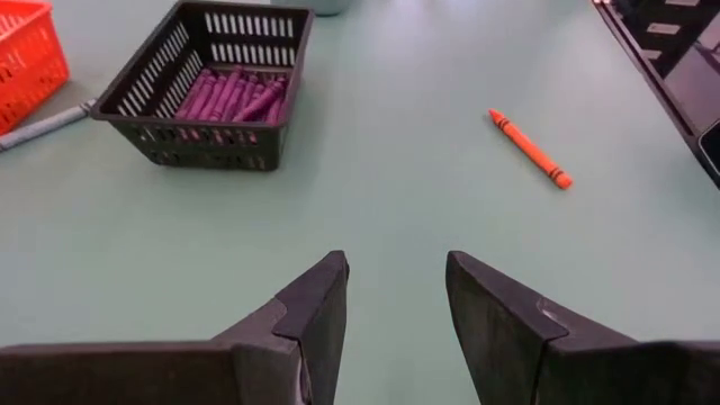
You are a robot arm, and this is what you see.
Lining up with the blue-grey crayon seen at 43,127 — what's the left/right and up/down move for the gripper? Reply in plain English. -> The alignment correction needed for the blue-grey crayon seen at 43,127 in the end effector's frame is 24.3cm left and 2.0cm up.
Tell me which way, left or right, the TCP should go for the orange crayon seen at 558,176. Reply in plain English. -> Measured against the claw, the orange crayon seen at 558,176 lies right.
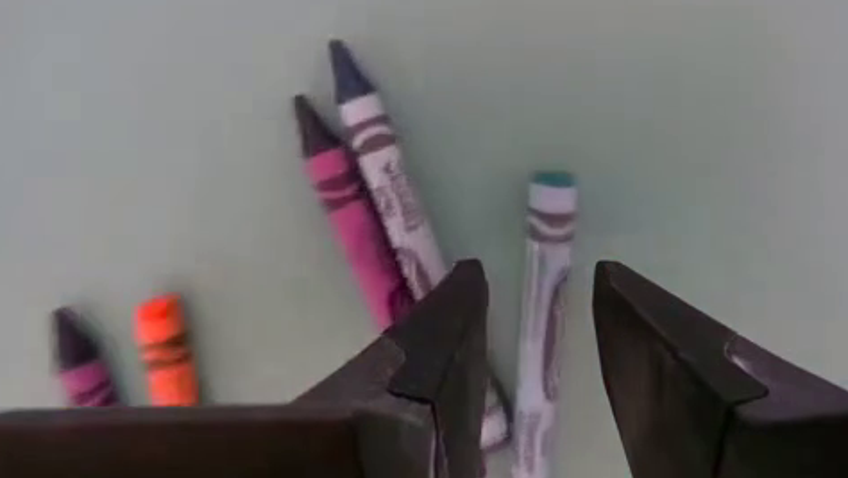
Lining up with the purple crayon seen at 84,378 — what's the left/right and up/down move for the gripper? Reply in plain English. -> The alignment correction needed for the purple crayon seen at 84,378 in the end effector's frame is 9.5cm left and 2.3cm down.
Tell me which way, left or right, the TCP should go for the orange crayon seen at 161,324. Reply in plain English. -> Measured against the claw, the orange crayon seen at 161,324 lies left.
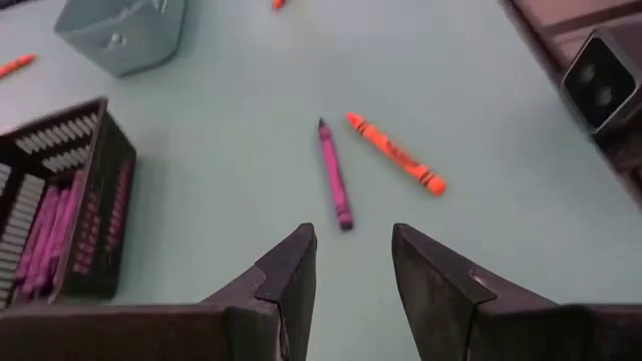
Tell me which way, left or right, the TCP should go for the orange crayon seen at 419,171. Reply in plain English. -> Measured against the claw, the orange crayon seen at 419,171 lies right.
